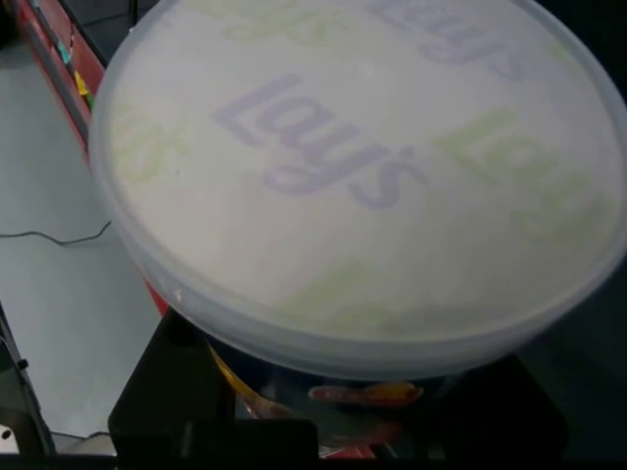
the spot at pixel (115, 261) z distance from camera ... 4.4 ft.
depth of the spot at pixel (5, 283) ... 4.2 ft.
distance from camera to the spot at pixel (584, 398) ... 0.9 ft.
